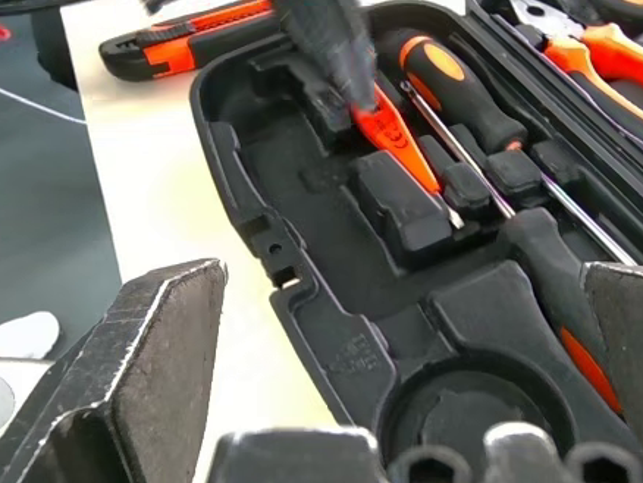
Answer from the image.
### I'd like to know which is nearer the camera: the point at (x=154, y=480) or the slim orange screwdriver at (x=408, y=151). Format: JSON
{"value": "point at (x=154, y=480)"}

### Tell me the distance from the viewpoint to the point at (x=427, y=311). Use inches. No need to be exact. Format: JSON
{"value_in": 8}

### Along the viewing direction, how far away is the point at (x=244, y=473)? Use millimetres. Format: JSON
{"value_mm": 50}

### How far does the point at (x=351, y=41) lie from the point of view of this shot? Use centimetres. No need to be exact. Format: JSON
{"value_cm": 23}

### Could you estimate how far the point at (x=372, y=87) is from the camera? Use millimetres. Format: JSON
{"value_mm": 244}

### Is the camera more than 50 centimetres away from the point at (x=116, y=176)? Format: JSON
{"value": false}

